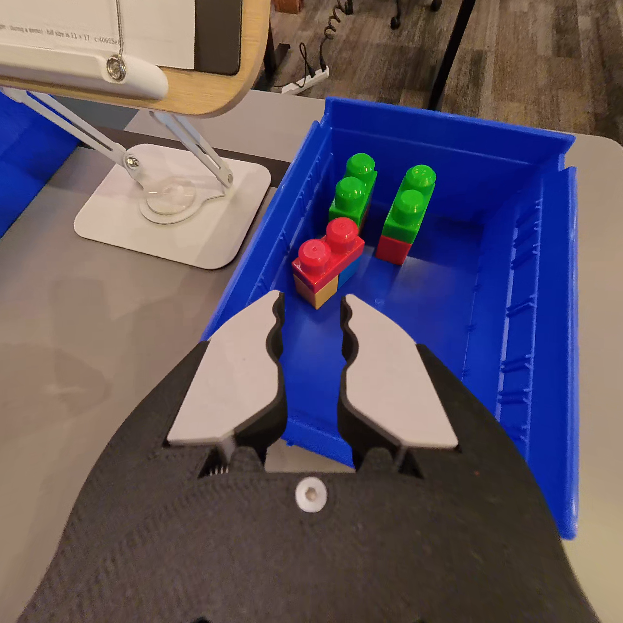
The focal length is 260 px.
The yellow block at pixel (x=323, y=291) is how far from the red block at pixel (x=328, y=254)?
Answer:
Looks like 4.7 cm.
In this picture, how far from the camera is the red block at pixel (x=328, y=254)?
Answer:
Around 21.3 cm.
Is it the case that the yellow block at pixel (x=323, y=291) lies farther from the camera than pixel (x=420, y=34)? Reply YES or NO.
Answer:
NO
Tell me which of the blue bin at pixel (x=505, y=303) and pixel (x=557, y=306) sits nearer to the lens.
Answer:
Pretty sure it's pixel (x=557, y=306).
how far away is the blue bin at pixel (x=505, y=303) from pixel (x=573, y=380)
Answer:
Around 8.6 cm.
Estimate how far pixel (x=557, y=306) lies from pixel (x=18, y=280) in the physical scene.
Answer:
approx 52.9 cm
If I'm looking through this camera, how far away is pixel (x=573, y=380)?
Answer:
About 14.7 cm from the camera.
